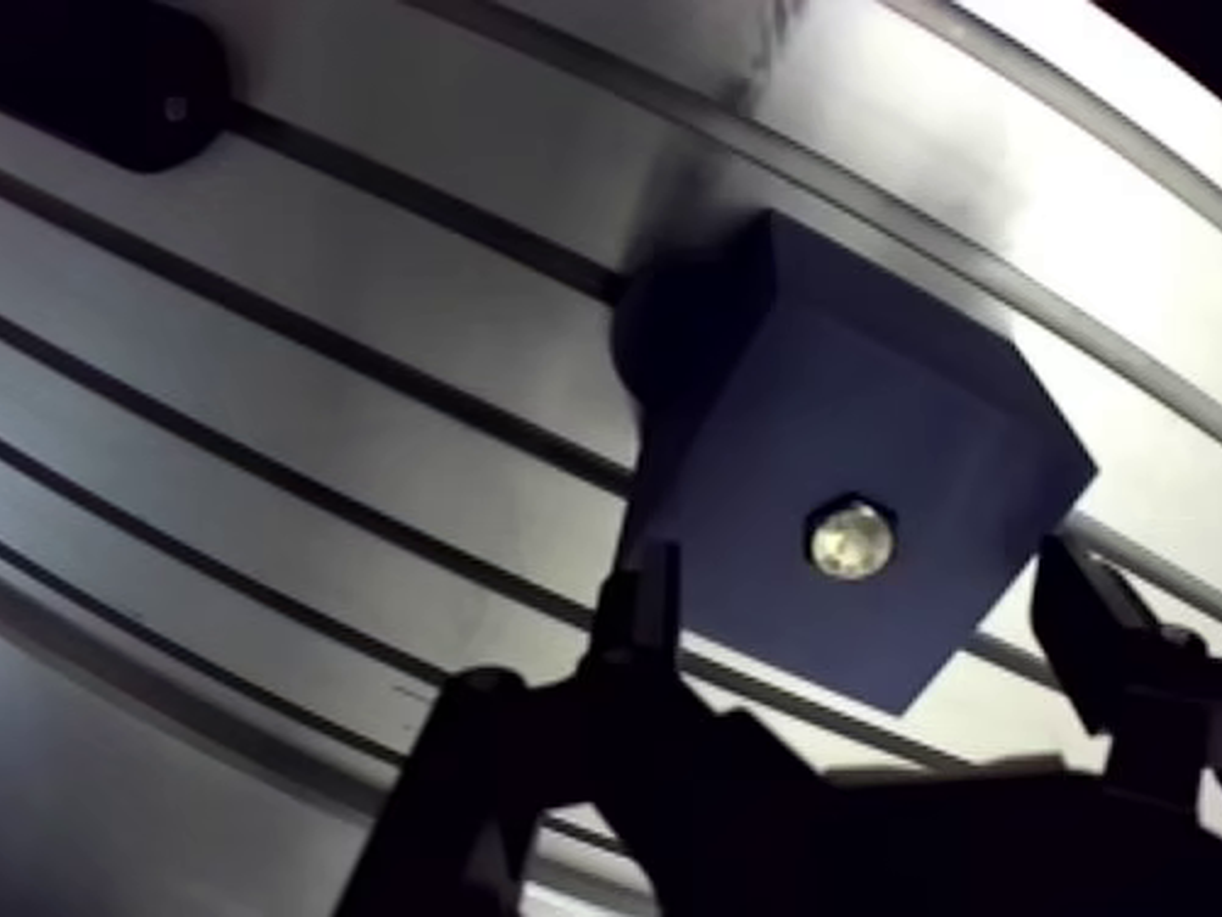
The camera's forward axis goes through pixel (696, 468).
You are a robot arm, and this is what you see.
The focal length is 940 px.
Give the bolt's coordinates in the camera frame, in m, with axes x forward, y left, z up.
(0.182, -0.030, -0.014)
